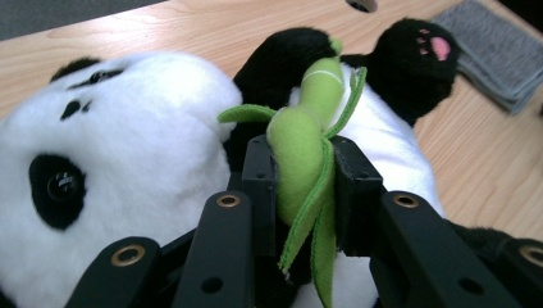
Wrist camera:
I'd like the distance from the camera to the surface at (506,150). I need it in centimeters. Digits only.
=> 30
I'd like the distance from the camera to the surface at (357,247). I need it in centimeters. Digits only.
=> 8
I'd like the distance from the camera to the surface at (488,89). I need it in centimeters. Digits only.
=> 33
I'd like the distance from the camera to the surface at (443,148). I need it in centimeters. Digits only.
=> 28
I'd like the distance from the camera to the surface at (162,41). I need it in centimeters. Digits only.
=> 26
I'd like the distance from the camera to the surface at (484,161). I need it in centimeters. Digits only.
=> 28
